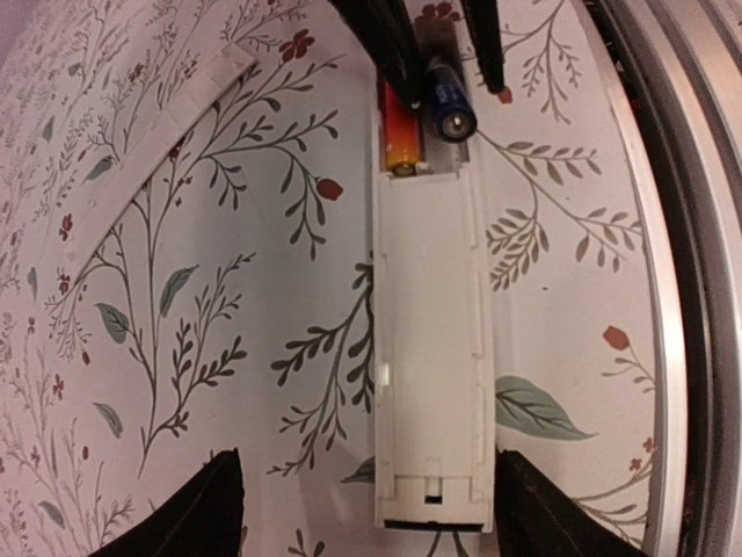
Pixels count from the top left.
Which vertical way does the arm shift, in its camera's picture, to aim straight at the red-orange battery?
Answer:
up
Would a 9 centimetres advance of the TCP along its approach vector fall short of the red-orange battery?
Answer:
no
How far is the red-orange battery displaced sideways from the gripper fingers, in cm?
Answer:
right by 0.9
